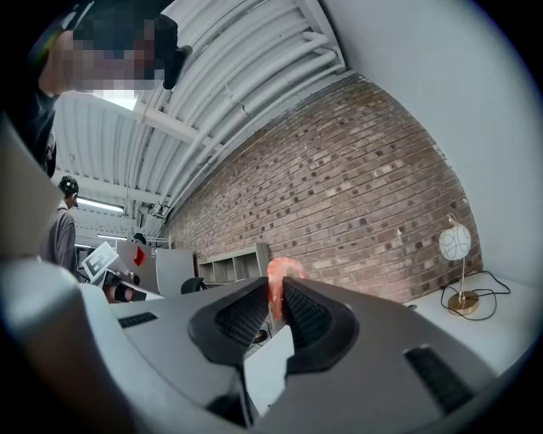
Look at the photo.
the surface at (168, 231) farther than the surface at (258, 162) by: 166.9 centimeters.
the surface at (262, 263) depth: 85.8 centimeters.
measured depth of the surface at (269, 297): 10.2 centimeters.
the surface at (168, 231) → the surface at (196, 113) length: 308.0 centimeters.
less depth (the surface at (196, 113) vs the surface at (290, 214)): The surface at (290, 214).
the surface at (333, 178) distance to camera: 78.1 centimeters.
